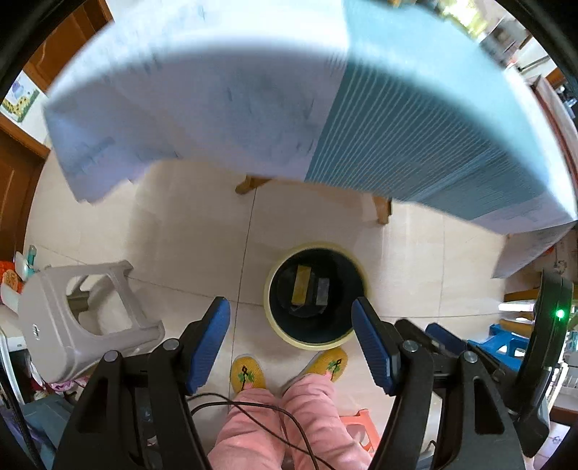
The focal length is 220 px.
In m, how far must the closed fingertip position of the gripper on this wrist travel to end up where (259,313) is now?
0.60

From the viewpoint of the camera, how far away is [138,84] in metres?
0.09

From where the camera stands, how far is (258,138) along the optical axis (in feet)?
0.48

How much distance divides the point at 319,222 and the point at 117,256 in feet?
2.53

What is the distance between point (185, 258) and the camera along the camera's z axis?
0.70 meters

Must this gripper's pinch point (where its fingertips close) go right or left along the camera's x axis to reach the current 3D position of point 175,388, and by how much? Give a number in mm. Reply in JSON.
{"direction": "left", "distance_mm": 37}

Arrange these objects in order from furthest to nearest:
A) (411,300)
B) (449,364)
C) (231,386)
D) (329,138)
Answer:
(411,300) → (231,386) → (329,138) → (449,364)

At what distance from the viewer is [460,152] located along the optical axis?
11.2cm

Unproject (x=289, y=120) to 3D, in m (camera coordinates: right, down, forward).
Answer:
(0.001, -0.078, 0.124)

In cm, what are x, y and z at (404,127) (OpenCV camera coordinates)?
(7.1, -7.2, 10.9)

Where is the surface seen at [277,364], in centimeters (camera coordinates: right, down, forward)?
(-3.3, 39.9, 66.9)

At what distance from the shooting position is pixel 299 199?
29.44 inches

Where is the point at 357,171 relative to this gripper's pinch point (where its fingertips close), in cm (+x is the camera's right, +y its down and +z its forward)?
(5.9, -9.6, 4.3)

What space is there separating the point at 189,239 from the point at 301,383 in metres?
0.58

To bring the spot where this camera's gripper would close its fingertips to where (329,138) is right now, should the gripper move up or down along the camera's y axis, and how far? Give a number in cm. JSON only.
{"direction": "up", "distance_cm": 10.7}

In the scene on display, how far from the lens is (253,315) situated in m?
0.69

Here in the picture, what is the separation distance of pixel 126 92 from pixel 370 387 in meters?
0.96

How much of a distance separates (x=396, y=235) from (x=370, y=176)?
0.67m

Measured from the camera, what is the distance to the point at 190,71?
8.4 cm

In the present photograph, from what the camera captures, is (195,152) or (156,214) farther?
(156,214)

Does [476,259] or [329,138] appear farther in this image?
[476,259]

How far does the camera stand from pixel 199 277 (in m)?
0.69

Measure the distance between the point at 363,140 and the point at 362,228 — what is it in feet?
2.14

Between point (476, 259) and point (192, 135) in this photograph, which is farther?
point (476, 259)

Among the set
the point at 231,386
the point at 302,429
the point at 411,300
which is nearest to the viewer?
the point at 302,429

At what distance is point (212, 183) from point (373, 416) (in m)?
1.11

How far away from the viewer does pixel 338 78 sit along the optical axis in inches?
3.45
